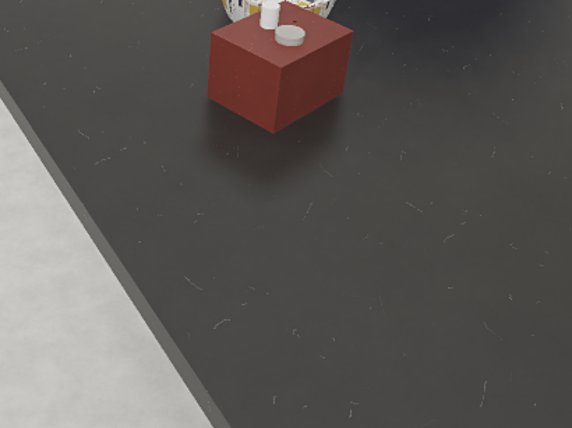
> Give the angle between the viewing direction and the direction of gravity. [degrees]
51
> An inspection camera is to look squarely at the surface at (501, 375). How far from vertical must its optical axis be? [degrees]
0
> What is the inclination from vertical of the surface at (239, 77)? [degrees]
0
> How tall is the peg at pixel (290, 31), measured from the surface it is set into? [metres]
0.008
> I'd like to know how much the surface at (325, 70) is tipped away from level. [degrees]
90
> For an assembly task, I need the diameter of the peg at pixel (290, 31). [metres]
0.029
